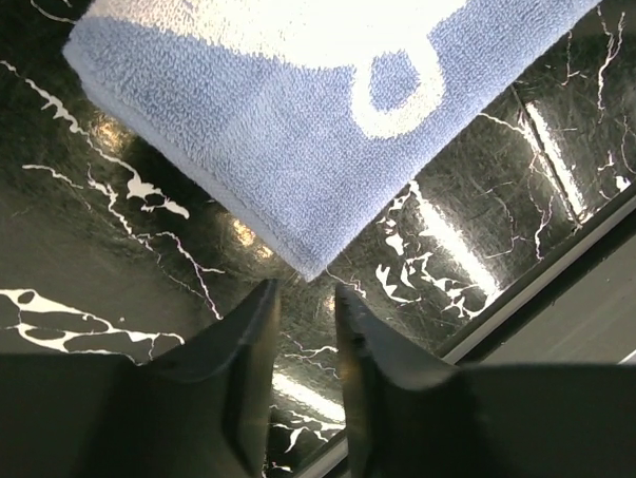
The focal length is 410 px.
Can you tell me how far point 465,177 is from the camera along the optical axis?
0.666ft

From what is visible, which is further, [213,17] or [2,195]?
[2,195]

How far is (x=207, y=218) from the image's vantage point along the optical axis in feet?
0.564

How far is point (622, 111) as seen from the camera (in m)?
0.214

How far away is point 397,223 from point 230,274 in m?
0.084

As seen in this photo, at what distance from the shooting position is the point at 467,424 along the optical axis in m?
0.033

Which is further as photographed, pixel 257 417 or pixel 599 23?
pixel 599 23

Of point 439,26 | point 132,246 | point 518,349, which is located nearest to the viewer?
point 439,26

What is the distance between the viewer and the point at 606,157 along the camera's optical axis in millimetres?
226

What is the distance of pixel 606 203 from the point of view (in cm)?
24.5

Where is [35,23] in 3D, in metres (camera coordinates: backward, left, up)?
(-0.124, 0.087, 0.066)

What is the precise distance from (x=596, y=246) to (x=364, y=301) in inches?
6.27

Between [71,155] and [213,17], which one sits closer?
[213,17]

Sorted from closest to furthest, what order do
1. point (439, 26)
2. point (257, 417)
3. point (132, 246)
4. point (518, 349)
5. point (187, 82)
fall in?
point (257, 417) < point (187, 82) < point (439, 26) < point (132, 246) < point (518, 349)

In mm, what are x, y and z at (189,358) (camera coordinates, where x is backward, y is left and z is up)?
(-76, 24, -22)

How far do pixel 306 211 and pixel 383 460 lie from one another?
101 mm

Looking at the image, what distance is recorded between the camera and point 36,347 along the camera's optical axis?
0.176m

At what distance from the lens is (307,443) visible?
267mm

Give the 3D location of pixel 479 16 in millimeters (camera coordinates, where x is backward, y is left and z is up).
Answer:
(-145, -57, 79)

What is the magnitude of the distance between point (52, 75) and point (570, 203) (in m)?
0.255

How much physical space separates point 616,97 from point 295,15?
0.587ft

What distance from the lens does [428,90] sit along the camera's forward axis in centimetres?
15.1

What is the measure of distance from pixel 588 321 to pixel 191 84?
30.6 centimetres
